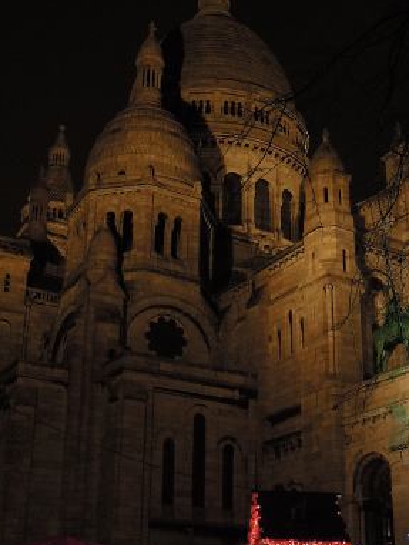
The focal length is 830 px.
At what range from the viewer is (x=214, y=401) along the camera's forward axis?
3994 cm

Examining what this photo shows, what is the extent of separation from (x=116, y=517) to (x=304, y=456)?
8512 mm

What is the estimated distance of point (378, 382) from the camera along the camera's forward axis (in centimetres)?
3242

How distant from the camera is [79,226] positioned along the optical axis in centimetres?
4849

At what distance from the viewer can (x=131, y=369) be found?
125 ft

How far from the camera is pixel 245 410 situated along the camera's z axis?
133ft

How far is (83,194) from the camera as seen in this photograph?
4838 cm

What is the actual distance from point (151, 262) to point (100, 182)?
596cm

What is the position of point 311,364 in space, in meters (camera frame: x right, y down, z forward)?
(4.76, 4.12, 36.77)

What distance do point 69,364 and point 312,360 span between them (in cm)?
1189

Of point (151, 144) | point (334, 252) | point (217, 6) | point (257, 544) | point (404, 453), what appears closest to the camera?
point (257, 544)

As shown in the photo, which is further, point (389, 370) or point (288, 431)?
point (288, 431)

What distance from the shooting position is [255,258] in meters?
51.4

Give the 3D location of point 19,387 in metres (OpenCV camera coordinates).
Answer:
(-8.58, 5.37, 39.06)

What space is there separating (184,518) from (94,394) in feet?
23.5

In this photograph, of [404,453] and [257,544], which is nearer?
[257,544]

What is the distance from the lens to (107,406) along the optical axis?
38767 mm

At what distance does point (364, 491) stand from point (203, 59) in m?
39.2

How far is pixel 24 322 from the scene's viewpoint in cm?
4864

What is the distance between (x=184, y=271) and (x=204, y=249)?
5.38 m

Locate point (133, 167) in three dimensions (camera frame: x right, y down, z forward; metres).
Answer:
(-3.97, -5.88, 47.72)

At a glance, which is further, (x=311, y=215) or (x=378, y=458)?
(x=311, y=215)

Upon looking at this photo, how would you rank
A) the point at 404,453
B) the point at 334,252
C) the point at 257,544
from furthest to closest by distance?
the point at 334,252 > the point at 404,453 > the point at 257,544
